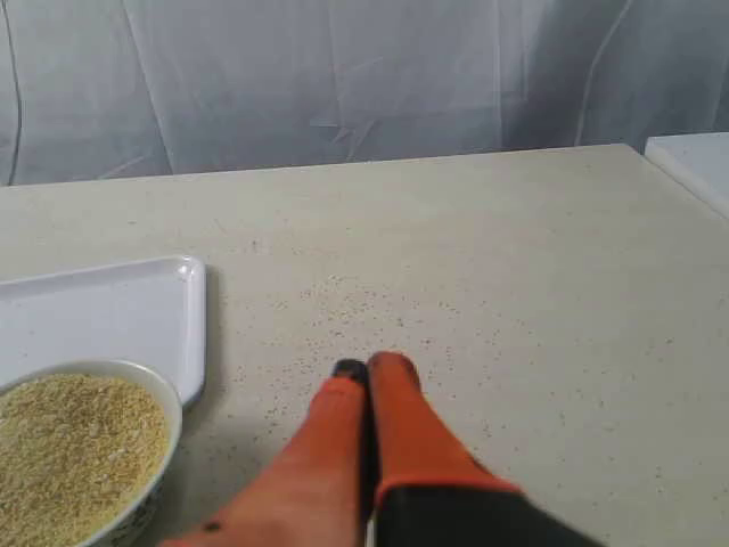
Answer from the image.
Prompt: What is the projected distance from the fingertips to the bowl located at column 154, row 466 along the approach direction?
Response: 11.2cm

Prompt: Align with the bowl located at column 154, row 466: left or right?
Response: left

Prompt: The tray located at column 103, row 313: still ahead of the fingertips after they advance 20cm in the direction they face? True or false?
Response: true

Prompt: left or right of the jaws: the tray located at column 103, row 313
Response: left

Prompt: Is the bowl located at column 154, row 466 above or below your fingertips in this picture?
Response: below

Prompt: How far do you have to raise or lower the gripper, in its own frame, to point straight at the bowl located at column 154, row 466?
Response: 11.3cm down

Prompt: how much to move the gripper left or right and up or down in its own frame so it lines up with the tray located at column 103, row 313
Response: 20.2cm left, then 12.8cm down

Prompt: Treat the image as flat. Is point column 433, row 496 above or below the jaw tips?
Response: below

